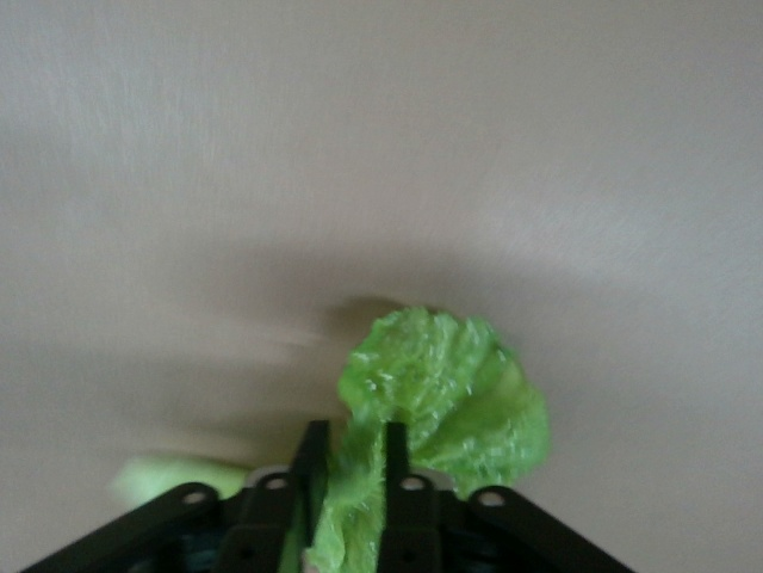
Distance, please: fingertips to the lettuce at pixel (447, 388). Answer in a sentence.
The separation between the fingertips and the lettuce at pixel (447, 388) measures 4.6 centimetres.
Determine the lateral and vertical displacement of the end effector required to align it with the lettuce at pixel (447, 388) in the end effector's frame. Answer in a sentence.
The gripper should go 3.5 centimetres to the right and 2.3 centimetres up.
